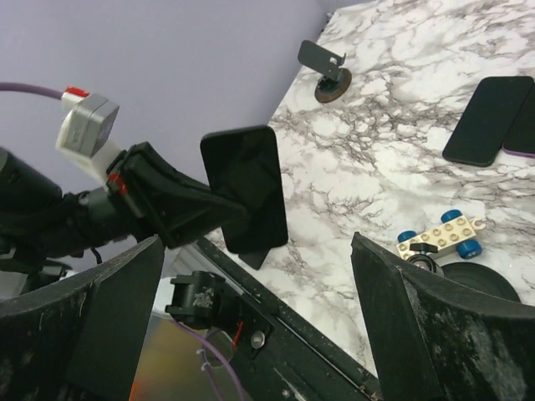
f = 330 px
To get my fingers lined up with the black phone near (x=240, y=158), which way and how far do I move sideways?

2.0 cm left

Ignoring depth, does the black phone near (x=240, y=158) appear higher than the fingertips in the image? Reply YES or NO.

YES

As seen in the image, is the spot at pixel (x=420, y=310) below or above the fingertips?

below

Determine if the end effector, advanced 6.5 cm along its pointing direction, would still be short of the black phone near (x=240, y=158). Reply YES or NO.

YES

